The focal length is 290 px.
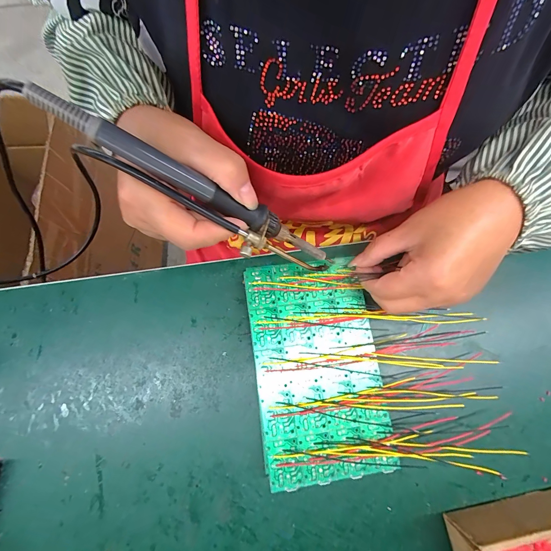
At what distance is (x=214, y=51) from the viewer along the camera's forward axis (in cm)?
18.9

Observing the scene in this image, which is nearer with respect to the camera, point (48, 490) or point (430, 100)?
point (430, 100)

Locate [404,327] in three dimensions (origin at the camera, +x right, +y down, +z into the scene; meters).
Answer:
(0.126, 0.051, 0.282)

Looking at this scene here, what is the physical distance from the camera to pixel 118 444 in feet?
0.840

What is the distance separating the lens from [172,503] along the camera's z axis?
24.6cm

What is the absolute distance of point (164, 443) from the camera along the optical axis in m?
0.256

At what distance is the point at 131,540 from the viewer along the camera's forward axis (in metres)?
0.240

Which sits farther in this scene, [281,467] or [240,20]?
[281,467]

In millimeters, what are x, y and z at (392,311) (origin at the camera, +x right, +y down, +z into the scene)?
(93, 28, 230)

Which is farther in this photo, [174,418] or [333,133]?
[174,418]

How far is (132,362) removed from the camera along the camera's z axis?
272 mm

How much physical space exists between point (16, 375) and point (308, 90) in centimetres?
34.8

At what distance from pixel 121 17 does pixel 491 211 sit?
1.034 ft

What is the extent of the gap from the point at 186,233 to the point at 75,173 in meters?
0.556

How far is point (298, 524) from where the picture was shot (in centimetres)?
24.5

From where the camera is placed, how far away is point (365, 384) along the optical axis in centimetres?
24.3

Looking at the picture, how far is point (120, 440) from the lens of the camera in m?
0.257

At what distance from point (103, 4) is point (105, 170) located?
19.91 inches

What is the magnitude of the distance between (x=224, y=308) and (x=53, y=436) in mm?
187

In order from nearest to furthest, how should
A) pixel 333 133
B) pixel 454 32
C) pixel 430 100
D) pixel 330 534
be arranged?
pixel 454 32
pixel 430 100
pixel 333 133
pixel 330 534

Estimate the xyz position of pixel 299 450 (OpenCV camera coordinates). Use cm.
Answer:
(1.9, 13.9, 23.1)

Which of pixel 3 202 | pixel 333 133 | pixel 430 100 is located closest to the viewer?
pixel 430 100

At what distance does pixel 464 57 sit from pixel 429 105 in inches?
1.13
